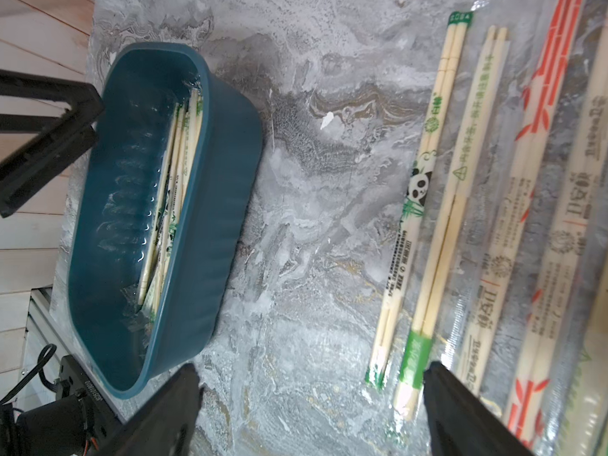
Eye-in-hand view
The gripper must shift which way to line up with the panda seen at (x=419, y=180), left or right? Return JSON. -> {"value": "right"}
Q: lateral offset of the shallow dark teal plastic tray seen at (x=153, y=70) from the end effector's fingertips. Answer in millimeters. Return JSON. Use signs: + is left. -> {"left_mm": 146}
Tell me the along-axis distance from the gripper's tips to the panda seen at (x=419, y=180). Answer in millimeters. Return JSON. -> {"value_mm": 89}
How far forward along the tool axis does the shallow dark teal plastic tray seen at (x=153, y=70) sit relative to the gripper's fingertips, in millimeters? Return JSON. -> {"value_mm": 218}
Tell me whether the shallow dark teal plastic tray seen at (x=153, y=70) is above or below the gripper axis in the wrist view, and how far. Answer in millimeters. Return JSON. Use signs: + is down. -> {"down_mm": -83}
